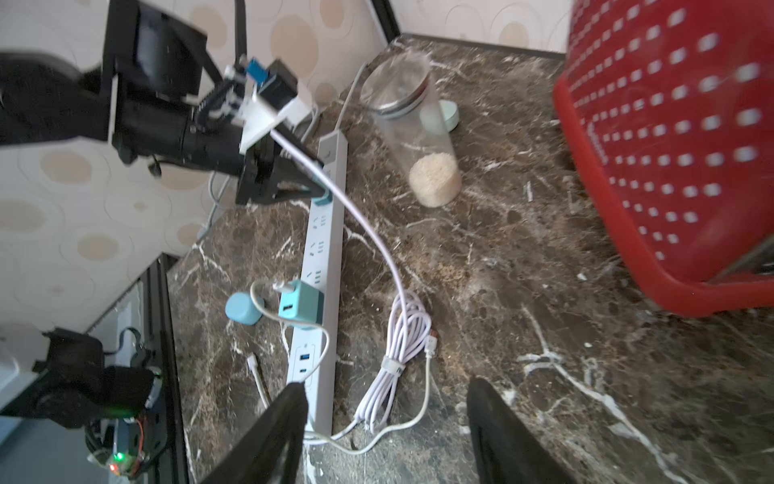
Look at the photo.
Report the depth value at the toaster at (670, 146). 16.0 cm
Need the vertical delta between the gripper's pointing axis and the toaster at (670, 146) in tool coordinates. up 6.3 cm
What lateral correction lines the TCP up with the toaster at (670, 146)? right 16.7 cm
